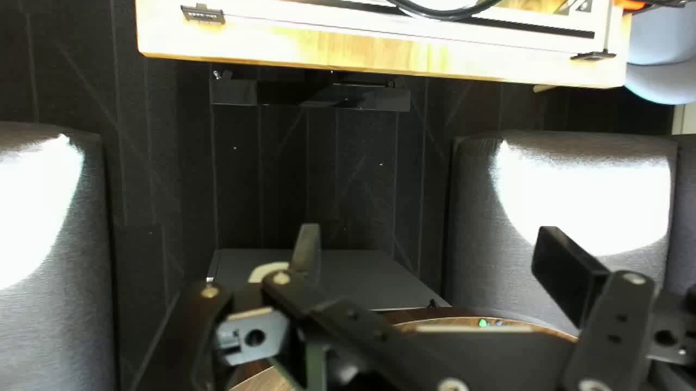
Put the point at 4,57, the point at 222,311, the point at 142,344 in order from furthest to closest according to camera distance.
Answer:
the point at 142,344, the point at 4,57, the point at 222,311

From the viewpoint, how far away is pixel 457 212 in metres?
1.39

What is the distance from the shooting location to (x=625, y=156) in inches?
48.54

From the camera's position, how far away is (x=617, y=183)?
3.939ft

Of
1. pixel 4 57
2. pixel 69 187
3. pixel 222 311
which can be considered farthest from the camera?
pixel 4 57

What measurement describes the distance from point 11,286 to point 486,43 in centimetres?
103.5

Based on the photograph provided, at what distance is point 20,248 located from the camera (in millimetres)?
858

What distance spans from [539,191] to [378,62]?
879 millimetres

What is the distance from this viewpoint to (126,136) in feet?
4.10

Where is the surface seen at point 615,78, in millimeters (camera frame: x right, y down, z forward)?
(369, -167, 558)

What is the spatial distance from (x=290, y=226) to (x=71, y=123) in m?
0.74

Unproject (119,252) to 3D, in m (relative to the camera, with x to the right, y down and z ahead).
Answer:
(-0.745, 0.178, 1.288)

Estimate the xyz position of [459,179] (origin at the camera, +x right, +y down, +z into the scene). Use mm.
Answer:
(381, -63, 1403)

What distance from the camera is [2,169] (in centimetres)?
83.7

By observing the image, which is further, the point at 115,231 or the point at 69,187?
the point at 115,231

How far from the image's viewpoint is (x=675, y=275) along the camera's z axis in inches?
49.33

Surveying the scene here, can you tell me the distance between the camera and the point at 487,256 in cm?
123.0

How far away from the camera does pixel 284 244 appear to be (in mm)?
1418

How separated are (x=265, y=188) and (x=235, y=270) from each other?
1.031ft

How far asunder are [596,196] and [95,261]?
1.42 metres

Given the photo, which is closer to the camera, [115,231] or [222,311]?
[222,311]

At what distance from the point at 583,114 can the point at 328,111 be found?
3.473ft
